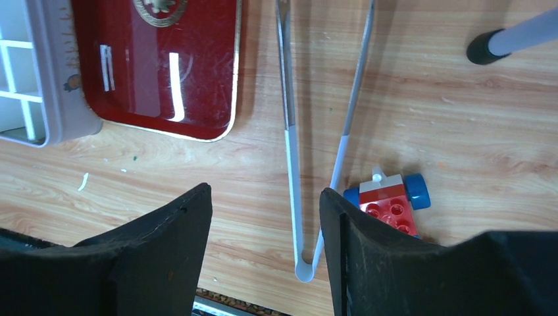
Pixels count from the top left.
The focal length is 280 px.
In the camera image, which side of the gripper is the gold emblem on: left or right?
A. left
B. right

A

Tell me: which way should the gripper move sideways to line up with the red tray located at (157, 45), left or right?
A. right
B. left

B

